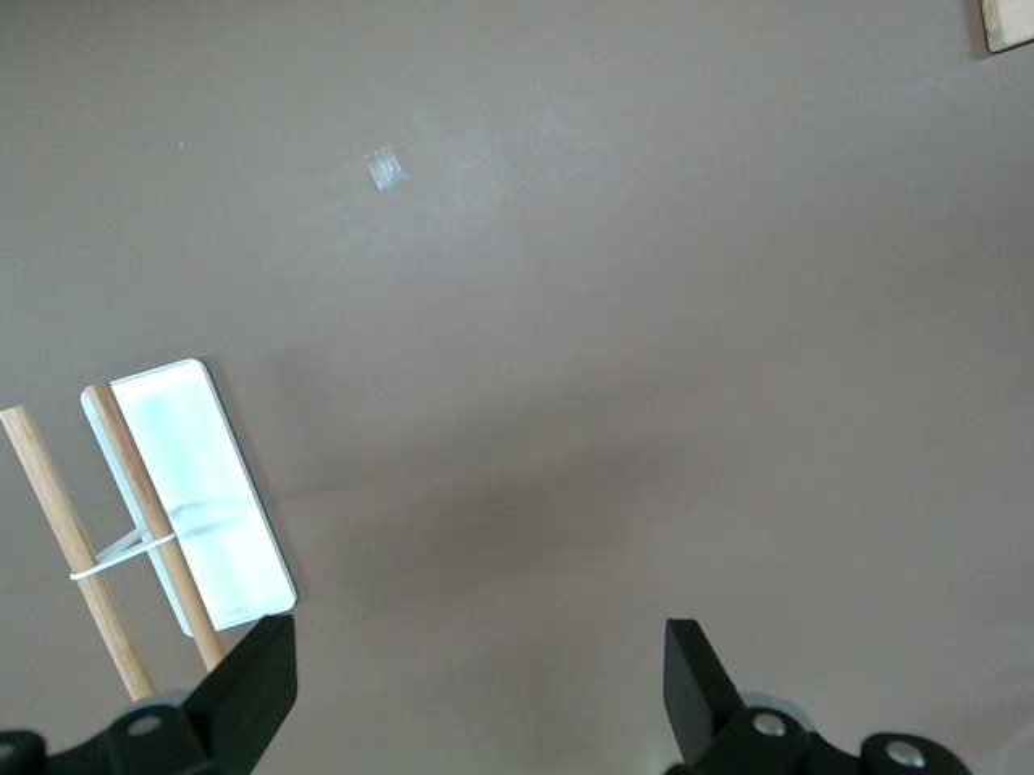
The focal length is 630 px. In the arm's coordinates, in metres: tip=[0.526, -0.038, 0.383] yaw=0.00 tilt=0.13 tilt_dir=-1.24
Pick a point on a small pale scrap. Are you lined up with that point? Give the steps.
Small pale scrap: at (382, 162)
Spot straight below the gripper: (491, 375)
Error right in the picture ≈ -0.083 m
Error up in the picture ≈ 0.176 m
Picture right, in the arm's axes = (cos(yaw), sin(yaw)) = (cos(0.00), sin(0.00)) = (1.000, 0.000)
Picture up, in the arm's axes = (-sin(yaw), cos(yaw)) = (0.000, 1.000)
Move = error right · picture right + error up · picture up = -0.083 · (1.000, 0.000) + 0.176 · (0.000, 1.000) = (-0.083, 0.176) m
Goal = tip + move = (0.526, -0.038) + (-0.083, 0.176) = (0.443, 0.138) m
Length of the move = √((-0.083)² + 0.176²) = 0.195 m
Lined up (within 0.02 m)? 0.195 ≥ 0.02, so no
